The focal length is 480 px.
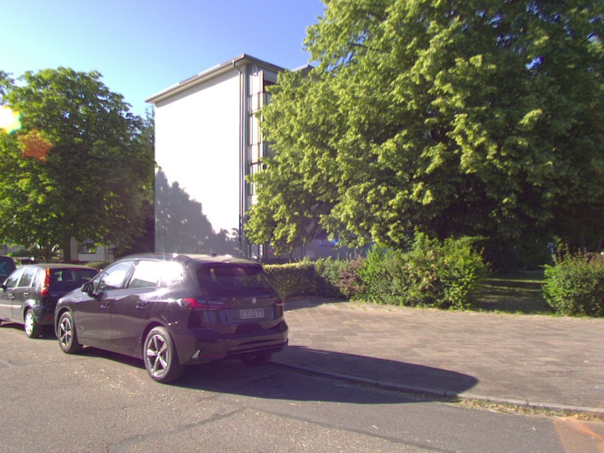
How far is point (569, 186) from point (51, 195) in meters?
19.0

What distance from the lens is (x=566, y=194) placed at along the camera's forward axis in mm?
15268

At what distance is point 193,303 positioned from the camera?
543 cm

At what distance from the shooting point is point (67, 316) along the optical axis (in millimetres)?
7345

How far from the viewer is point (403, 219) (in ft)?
49.0

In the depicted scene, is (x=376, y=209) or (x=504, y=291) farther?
(x=504, y=291)

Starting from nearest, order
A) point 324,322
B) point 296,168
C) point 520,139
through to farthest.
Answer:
1. point 324,322
2. point 520,139
3. point 296,168

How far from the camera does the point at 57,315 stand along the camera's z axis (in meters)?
7.49

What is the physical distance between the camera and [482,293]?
43.2 feet

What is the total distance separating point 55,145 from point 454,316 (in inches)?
737

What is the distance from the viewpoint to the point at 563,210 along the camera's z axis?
17174 mm

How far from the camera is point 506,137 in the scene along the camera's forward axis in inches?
568

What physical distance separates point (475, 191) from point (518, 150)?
159cm

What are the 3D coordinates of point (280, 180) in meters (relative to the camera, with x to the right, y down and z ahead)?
(-0.84, -1.65, 18.05)

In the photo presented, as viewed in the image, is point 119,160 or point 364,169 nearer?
point 364,169

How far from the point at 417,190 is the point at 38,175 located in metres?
16.6

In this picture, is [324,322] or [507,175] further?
[507,175]

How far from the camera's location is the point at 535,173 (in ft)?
46.2

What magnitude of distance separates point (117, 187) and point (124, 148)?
95.8 inches

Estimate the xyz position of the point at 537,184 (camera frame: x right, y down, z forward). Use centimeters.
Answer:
(621, -107, 1388)

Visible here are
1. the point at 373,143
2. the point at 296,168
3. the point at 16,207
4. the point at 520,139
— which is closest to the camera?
the point at 520,139

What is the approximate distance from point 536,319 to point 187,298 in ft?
29.7

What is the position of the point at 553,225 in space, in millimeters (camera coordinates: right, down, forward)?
(8082, -11, 16940)
